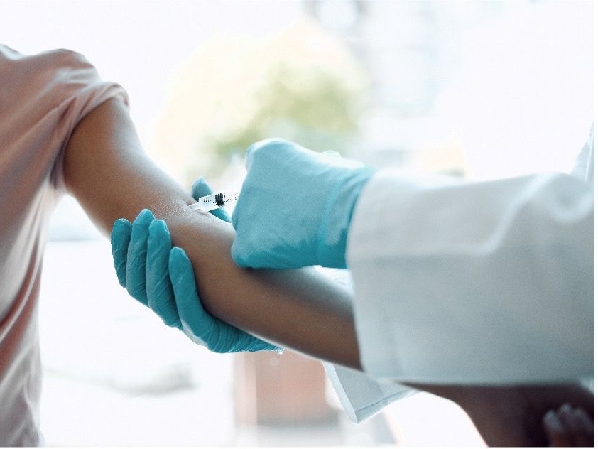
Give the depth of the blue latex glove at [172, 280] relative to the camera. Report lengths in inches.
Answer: 34.2 inches.
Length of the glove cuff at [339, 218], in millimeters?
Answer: I'd put the glove cuff at [339, 218] at 86 millimeters.
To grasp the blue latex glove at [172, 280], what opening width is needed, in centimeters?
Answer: Just about 11.3 centimeters.
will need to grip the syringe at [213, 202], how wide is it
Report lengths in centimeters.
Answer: Around 1.5 centimeters, I'd say.
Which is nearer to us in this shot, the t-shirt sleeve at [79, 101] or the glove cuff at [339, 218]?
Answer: The glove cuff sits closer.
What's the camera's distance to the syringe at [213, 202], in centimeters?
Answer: Its depth is about 96.8 centimeters.
